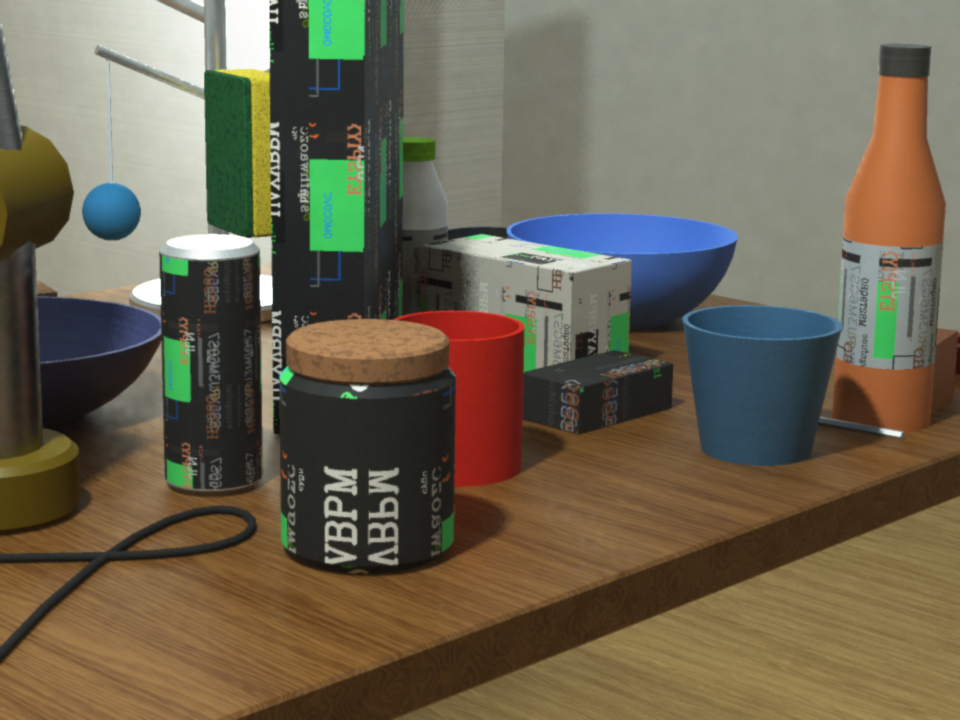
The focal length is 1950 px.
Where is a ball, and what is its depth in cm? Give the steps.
Location: (111, 211)
Edges: (82, 212), (140, 212)
Apparent span = 140 - 82 = 58 px
True span ≈ 4.2 cm
Depth = focal length · true span / apparent span = 1950 · 4.2 / 58 = 141.2 cm
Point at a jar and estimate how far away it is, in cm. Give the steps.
Location: (367, 445)
Edges: (367, 319), (367, 573)
Apparent span = 573 - 319 = 254 px
True span ≈ 12.7 cm
Depth = focal length · true span / apparent span = 1950 · 12.7 / 254 = 97.5 cm
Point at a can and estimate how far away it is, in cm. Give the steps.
Location: (211, 364)
Edges: (209, 235), (215, 495)
Apparent span = √((215 - 209)² + (495 - 235)²) = 260 px
True span ≈ 13.9 cm
Depth = focal length · true span / apparent span = 1950 · 13.9 / 260 = 104.2 cm
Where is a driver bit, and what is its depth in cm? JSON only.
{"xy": [861, 428], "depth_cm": 118.7}
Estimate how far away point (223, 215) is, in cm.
138.4
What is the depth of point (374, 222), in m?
1.18
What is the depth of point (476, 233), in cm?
166.8
